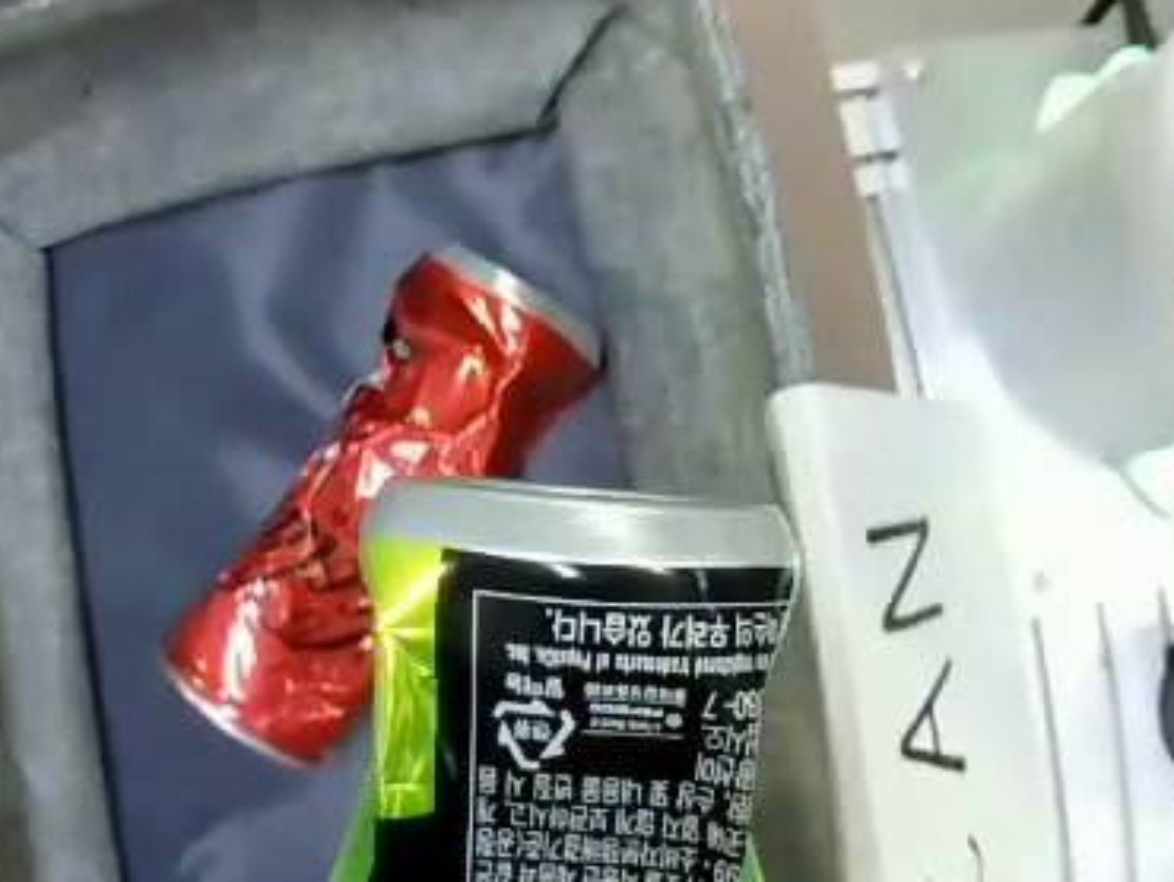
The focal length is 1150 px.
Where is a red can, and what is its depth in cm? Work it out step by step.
Position in the image: (483, 363)
Edges: (219, 721), (528, 286)
Apparent size = √((528 − 219)² + (721 − 286)²) = 534 px
Real size ≈ 12.8 cm
Depth = focal length × real size ÷ apparent size = 1150 × 12.8 ÷ 534 = 27.6 cm
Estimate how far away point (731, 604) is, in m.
0.108
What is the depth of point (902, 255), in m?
0.419
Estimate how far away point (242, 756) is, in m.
0.311
